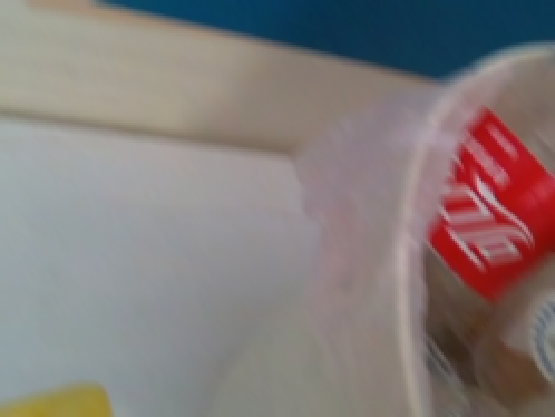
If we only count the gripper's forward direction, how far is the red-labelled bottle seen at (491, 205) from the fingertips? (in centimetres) 10 cm.
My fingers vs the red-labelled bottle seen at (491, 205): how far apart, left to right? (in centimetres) 5 cm to the right.
